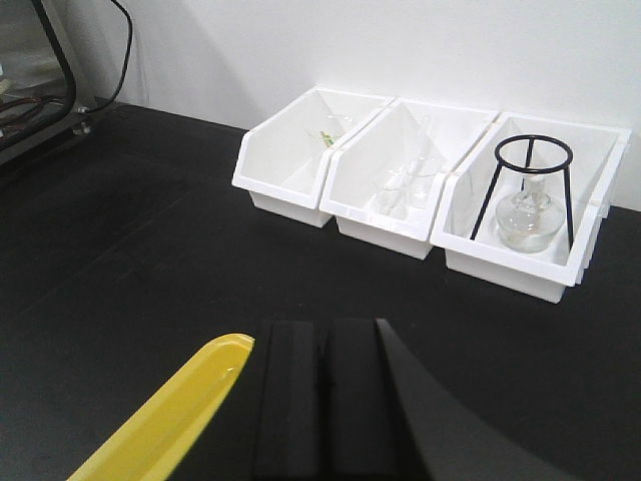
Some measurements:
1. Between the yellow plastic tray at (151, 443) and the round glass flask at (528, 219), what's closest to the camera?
yellow plastic tray
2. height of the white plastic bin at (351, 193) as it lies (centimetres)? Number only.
11
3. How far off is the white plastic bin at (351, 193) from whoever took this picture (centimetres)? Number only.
69
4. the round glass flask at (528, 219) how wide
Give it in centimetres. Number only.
8
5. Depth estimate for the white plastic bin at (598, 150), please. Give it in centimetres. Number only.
62
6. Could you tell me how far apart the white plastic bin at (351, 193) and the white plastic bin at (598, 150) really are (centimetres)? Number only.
31
